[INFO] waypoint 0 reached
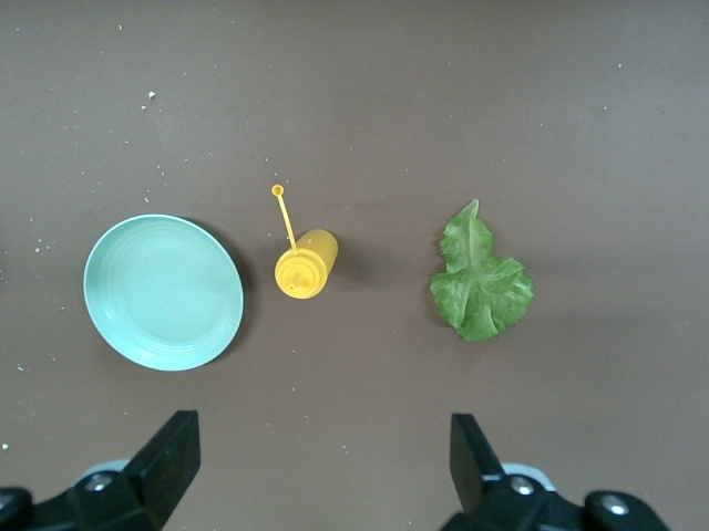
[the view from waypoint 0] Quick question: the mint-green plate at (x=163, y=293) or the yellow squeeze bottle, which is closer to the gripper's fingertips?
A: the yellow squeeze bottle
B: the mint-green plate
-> A: the yellow squeeze bottle
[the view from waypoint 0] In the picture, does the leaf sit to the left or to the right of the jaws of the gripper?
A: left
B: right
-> B: right
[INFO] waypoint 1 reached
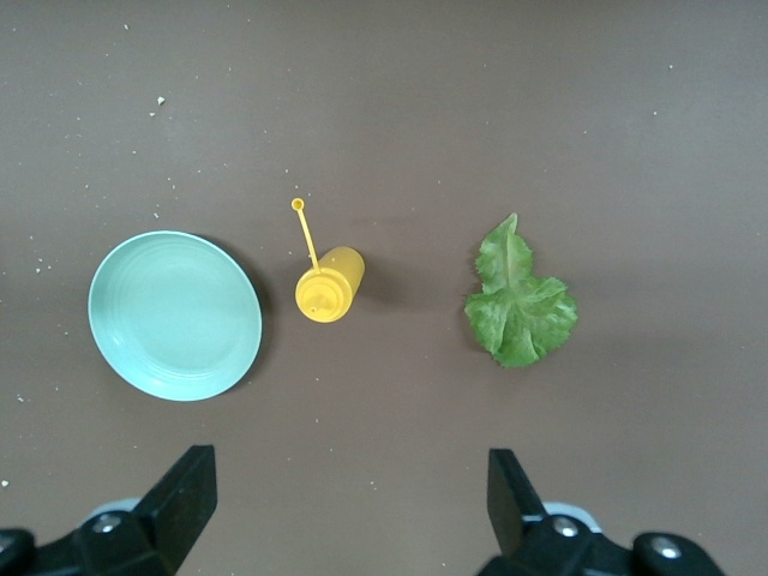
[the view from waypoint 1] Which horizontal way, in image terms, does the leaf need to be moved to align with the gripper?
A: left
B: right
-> A: left
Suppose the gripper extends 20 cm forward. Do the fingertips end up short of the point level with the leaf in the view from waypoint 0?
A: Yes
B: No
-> A: Yes
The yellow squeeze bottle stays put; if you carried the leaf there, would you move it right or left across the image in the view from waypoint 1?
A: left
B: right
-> A: left
